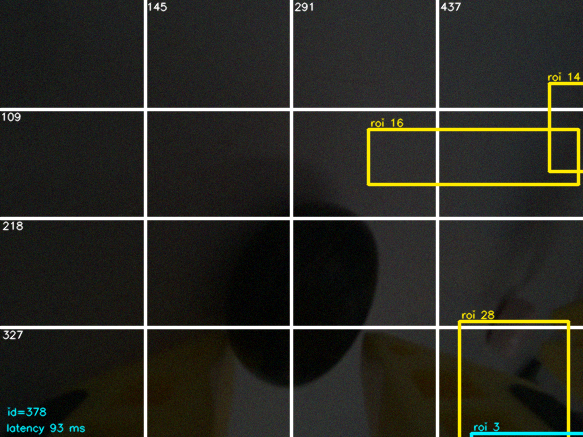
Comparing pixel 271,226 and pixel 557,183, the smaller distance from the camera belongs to pixel 271,226.
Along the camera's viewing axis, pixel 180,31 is 64mm out.
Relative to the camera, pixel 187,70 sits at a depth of 67mm.
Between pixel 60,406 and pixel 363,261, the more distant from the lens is pixel 363,261.
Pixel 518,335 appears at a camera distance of 271mm.
